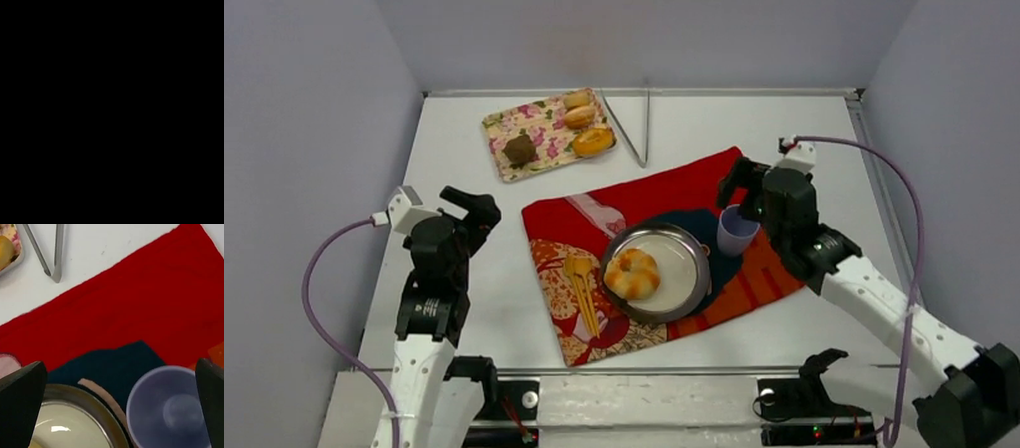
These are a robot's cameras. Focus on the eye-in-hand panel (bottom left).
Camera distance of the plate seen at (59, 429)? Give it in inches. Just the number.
13.4
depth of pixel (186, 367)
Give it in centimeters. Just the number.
31.4
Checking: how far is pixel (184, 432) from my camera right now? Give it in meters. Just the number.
0.292
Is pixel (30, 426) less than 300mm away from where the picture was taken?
yes
